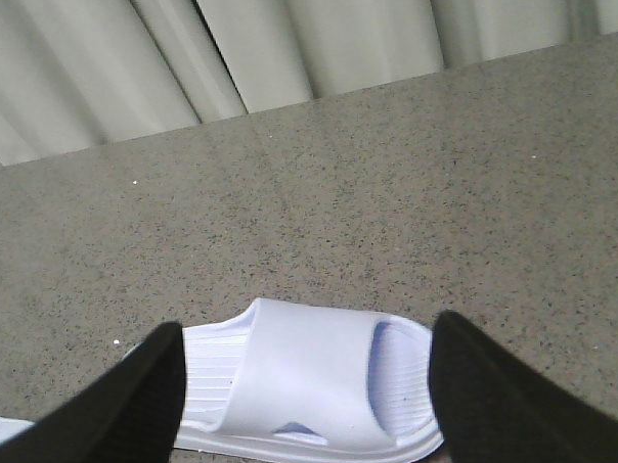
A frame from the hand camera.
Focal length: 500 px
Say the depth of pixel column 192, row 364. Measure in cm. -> 35.6
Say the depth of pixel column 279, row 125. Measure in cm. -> 63.5
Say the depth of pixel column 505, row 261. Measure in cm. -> 36.6
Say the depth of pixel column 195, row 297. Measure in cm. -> 44.2
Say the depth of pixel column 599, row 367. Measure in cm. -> 29.1
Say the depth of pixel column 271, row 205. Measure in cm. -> 50.9
